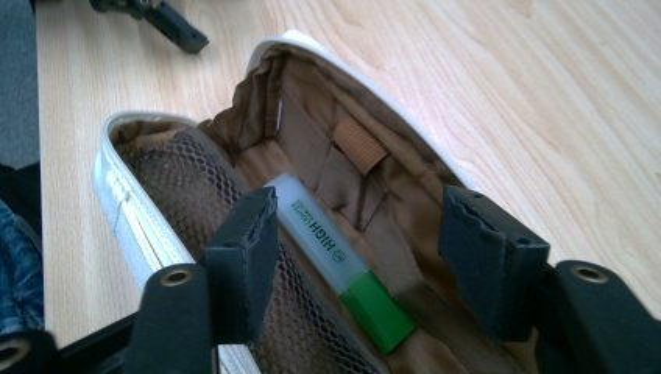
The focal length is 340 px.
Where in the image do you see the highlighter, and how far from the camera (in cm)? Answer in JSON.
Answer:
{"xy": [337, 259], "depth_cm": 19.5}

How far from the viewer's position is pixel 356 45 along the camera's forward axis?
28.6 centimetres

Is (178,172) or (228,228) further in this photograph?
(178,172)

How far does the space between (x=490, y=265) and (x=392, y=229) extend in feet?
0.304

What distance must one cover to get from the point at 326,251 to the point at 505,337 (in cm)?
12.9

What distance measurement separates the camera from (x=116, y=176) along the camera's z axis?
5.17 inches

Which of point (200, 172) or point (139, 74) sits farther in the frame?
point (139, 74)

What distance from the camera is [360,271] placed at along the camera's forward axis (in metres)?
0.193

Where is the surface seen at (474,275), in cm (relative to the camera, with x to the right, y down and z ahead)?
(3.5, 2.1, 8.2)

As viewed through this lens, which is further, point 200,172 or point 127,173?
point 200,172

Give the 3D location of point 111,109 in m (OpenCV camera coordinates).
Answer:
(-0.161, -0.057, 0.248)

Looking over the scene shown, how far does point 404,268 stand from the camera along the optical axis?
16.2cm

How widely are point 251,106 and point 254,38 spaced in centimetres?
11.7

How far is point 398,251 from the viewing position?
0.165 m

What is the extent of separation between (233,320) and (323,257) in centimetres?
12.5

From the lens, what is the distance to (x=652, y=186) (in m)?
0.248

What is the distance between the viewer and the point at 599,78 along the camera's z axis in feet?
0.950

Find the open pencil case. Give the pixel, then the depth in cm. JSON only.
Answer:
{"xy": [326, 156], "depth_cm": 17.9}

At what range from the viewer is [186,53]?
0.893 ft
